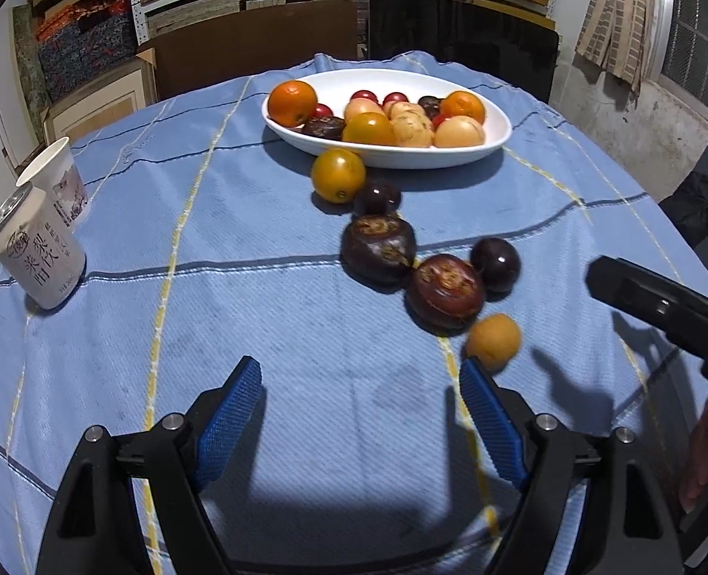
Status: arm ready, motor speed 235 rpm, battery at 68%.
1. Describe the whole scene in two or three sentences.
A table covered with a blue cloth holds a white oval dish of assorted round fruit, with more fruit of dark, orange and tan colours lying in front of it. A drink can and a paper cup stand at the left. Two black gripper fingers with blue pads reach in from the bottom, and another black object pokes in from the right.
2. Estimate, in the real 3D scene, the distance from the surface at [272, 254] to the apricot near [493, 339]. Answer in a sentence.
The segment joining the surface at [272, 254] and the apricot near [493, 339] has a length of 13.5 centimetres.
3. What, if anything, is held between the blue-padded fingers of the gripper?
Nothing
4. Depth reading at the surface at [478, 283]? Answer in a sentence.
The picture puts the surface at [478, 283] at a depth of 14.8 centimetres.
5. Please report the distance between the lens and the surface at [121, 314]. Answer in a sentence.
From where the picture was taken, the surface at [121, 314] is about 15.4 centimetres away.
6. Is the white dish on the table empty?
No, it has assorted round fruit in it.
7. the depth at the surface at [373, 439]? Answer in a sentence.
The depth at the surface at [373, 439] is 12.1 centimetres.
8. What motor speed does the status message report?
235 rpm
